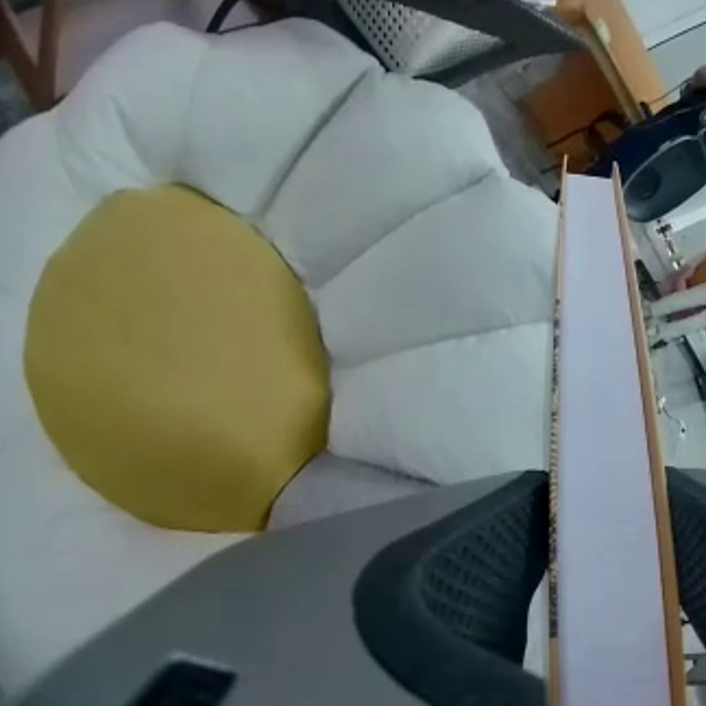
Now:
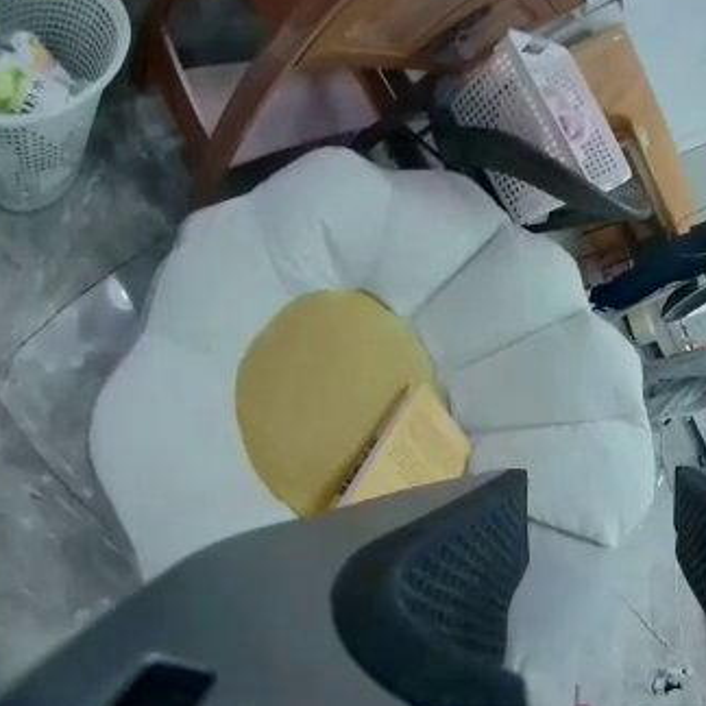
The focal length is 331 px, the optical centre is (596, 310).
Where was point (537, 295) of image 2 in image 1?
[418, 155]
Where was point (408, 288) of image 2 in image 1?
[242, 173]
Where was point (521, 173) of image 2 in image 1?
out of view
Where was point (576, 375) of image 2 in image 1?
[479, 260]
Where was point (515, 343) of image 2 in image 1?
[394, 228]
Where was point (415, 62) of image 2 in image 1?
out of view
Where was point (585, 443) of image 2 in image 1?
[496, 360]
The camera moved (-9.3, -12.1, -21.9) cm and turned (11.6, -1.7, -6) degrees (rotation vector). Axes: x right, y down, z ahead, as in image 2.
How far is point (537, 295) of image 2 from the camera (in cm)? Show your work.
Same point in image 1: (418, 155)
Lens distortion: too large to triangulate
Depth by eye: about 65.6 cm
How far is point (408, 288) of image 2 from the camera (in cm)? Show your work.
Same point in image 1: (242, 173)
Lens distortion: too large to triangulate
Depth by eye: about 55.0 cm
